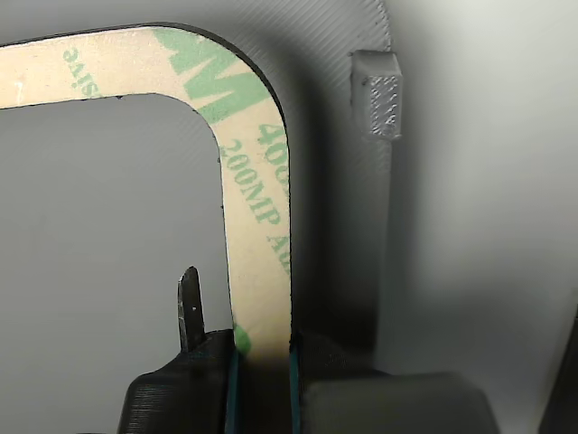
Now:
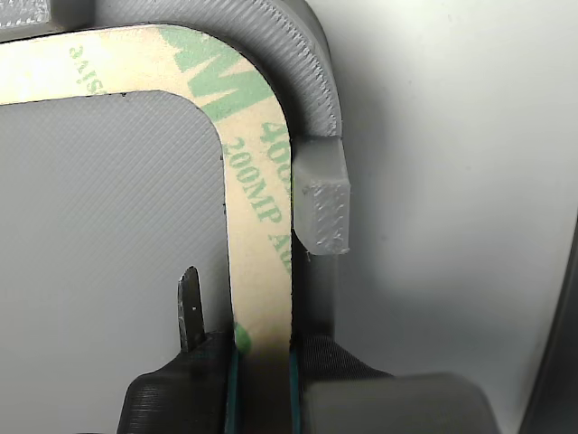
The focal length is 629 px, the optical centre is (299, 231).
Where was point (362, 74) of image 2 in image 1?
[413, 19]
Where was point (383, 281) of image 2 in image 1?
[431, 215]
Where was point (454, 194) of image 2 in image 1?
[497, 134]
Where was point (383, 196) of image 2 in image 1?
[432, 132]
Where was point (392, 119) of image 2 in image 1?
[440, 61]
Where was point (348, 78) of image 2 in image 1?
[400, 22]
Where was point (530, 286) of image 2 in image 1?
[567, 229]
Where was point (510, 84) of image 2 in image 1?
[545, 34]
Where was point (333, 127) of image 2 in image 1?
[388, 44]
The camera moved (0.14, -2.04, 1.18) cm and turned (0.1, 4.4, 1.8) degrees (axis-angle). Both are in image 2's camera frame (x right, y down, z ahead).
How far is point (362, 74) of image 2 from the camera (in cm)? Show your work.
Same point in image 1: (413, 19)
Lens distortion: too large to triangulate
Depth by eye ≈ 15.4 cm
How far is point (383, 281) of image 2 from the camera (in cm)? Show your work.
Same point in image 1: (431, 215)
Lens distortion: small
Without the rotation = (431, 215) rotated by (-0.1, -4.4, -1.8) degrees = (381, 213)
Shift in y = 213 - 281 = -68 px
Pixels from centre = 213 - 231 = -18 px
Depth = (focal length * move down - pixels from centre * move ahead) / shift = (629 * (-2.04) - (-18) * 1.18) / (-68) = (-1283.16 - (-21.24)) / (-68) = -1261.92 / (-68) = 18.6 cm
